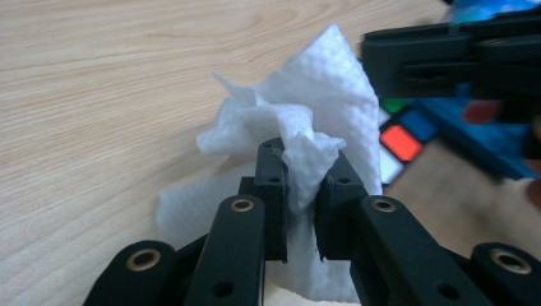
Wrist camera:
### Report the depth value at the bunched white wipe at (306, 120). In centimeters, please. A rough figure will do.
9 cm

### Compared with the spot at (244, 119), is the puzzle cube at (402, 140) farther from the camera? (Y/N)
Y

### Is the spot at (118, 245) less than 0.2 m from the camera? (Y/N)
Y

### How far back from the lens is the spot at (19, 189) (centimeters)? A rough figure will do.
12 cm

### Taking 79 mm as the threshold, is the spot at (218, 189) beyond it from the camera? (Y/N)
Y

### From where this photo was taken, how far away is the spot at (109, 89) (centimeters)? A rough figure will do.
16 cm

